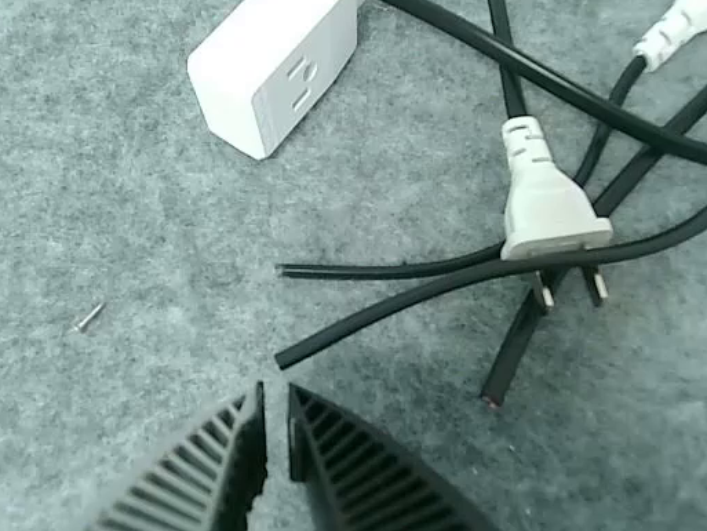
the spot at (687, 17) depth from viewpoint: 15 cm
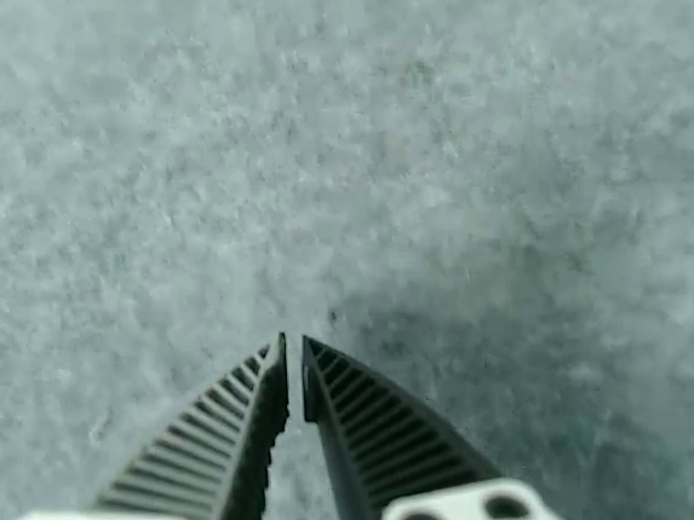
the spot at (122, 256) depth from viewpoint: 16 cm
